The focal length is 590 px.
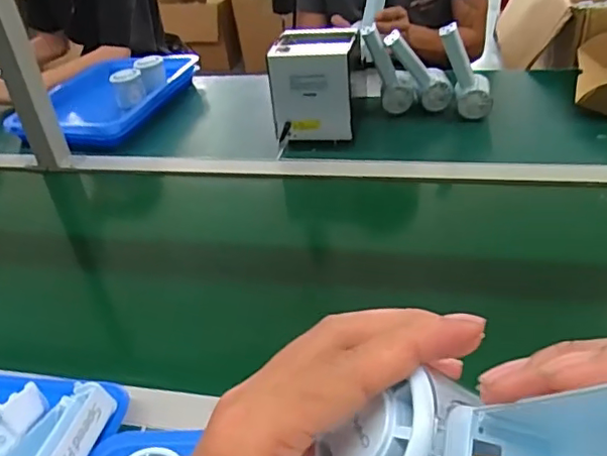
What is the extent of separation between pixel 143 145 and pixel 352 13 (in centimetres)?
53.6

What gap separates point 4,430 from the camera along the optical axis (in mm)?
465

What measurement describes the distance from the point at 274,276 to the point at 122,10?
0.780m

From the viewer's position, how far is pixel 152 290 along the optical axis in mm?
1588

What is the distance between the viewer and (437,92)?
980 millimetres

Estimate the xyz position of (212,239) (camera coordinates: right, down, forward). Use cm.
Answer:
(-24.6, 3.1, 158.4)

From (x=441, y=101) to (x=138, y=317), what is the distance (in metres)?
1.025

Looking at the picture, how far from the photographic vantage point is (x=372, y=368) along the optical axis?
18.5 centimetres

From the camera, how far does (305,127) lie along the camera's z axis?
3.013 ft

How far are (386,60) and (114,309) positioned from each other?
3.382 feet

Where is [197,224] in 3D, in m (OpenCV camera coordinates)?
(-0.283, -0.009, 1.566)

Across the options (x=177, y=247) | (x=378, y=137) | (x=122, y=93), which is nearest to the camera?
(x=378, y=137)

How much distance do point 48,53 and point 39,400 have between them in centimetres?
141.1

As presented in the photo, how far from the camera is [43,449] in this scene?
0.466 meters

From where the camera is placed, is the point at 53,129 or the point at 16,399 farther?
the point at 53,129

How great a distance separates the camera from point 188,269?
1593 mm

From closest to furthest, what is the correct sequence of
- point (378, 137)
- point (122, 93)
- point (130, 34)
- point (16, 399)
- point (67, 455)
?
point (67, 455) < point (16, 399) < point (378, 137) < point (122, 93) < point (130, 34)

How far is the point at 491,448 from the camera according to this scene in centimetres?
18.7

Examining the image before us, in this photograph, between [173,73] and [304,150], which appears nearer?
[304,150]

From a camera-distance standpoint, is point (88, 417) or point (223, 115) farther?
point (223, 115)

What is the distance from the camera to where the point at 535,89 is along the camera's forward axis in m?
0.987

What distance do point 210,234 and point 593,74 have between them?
98.7 centimetres

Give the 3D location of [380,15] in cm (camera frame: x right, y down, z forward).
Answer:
(14.1, -38.7, 107.5)
